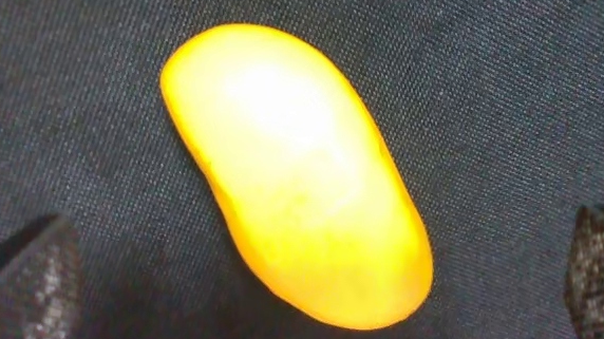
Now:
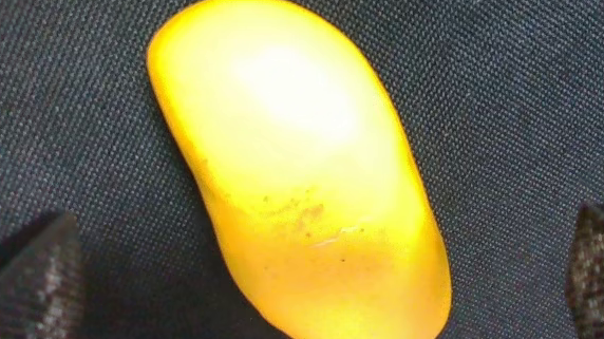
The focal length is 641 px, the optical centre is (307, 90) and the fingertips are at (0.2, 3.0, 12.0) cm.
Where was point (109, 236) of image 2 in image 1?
[144, 233]
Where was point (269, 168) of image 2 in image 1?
[260, 165]
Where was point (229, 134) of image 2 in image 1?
[226, 140]
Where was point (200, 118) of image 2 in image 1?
[203, 129]
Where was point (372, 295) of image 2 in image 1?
[356, 267]
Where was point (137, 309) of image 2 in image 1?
[173, 295]
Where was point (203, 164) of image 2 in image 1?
[208, 165]
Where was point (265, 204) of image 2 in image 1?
[260, 195]
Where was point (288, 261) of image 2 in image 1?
[283, 241]
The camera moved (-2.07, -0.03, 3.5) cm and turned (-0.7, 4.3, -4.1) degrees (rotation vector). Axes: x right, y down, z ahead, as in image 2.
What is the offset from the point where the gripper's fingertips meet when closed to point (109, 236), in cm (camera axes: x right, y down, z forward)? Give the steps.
Match in image 1: (144, 233)
Lens distortion: small
Corrected for the turn = (144, 233) rotated by (0.7, -4.3, 4.1) degrees = (82, 214)
Disparity in x = 82 - 109 = -27 px
Pixels from centre = 82 - 307 = -225 px
Depth = (focal length * move right - pixels from centre * move ahead) / disparity = (641 * (-2.07) - (-225) * 3.5) / (-27) = (-1326.87 - (-787.5)) / (-27) = -539.37 / (-27) = 20.0 cm
Right of the camera = (x - centre x) * depth / focal length = (109 - 307) * 20.0 / 641 = -6.2 cm
Down from the camera = (y - centre y) * depth / focal length = (236 - 90) * 20.0 / 641 = 4.6 cm
From the fingertips = (right, down, depth) - fingertips = (-6.2, 4.6, 20.0) - (0.2, 3.0, 12.0) = (-6.4, 1.6, 8.0) cm
Between the fingers? no
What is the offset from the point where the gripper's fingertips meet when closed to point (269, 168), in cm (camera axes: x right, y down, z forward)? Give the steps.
Match in image 1: (260, 165)
Lens distortion: small
Corrected for the turn = (260, 165) rotated by (0.7, -4.3, 4.1) degrees = (206, 152)
Disparity in x = 206 - 269 = -63 px
Pixels from centre = 206 - 307 = -101 px
Depth = (focal length * move right - pixels from centre * move ahead) / disparity = (641 * (-2.07) - (-101) * 3.5) / (-63) = (-1326.87 - (-353.5)) / (-63) = -973.37 / (-63) = 15.5 cm
Right of the camera = (x - centre x) * depth / focal length = (269 - 307) * 15.5 / 641 = -0.9 cm
Down from the camera = (y - centre y) * depth / focal length = (168 - 90) * 15.5 / 641 = 1.9 cm
From the fingertips = (right, down, depth) - fingertips = (-0.9, 1.9, 15.5) - (0.2, 3.0, 12.0) = (-1.1, -1.1, 3.5) cm
Between the fingers? no
